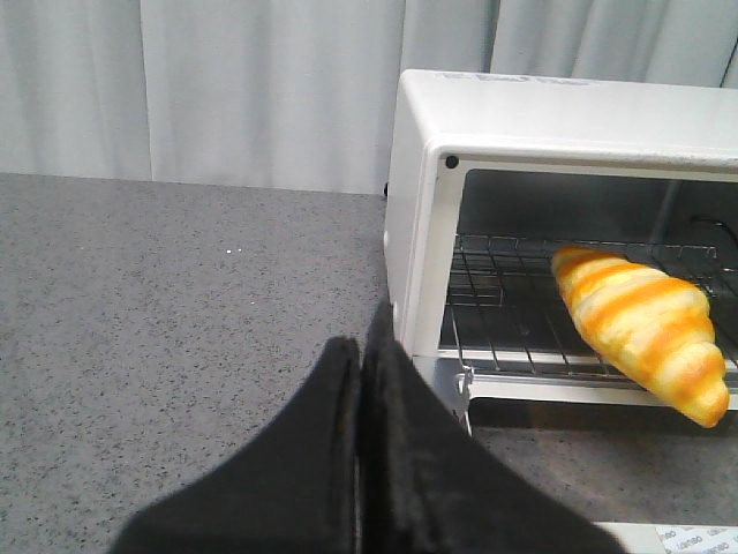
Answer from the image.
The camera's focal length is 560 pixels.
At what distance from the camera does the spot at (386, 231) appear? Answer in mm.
571 mm

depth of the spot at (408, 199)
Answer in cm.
40.1 cm

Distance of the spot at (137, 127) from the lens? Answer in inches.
28.4 in

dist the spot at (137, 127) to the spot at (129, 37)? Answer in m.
0.108 m

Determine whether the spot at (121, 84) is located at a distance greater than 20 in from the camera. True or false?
true

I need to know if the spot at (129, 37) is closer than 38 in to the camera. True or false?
true

